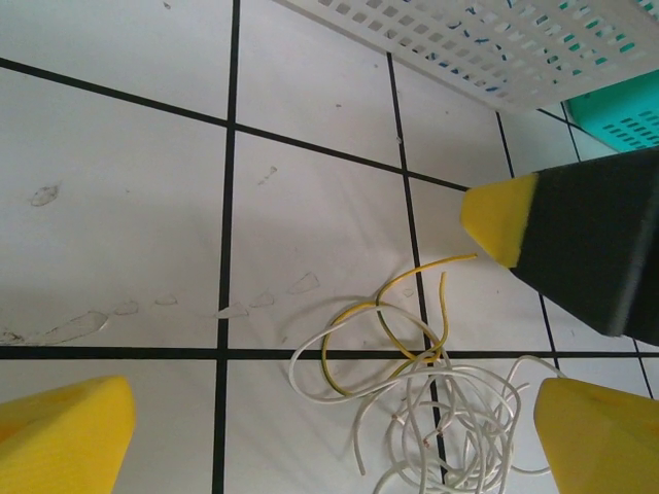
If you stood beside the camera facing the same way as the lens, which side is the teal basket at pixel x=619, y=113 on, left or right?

Right.

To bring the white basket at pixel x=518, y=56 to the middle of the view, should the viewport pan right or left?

Right.

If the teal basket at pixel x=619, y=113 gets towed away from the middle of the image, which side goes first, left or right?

Right.

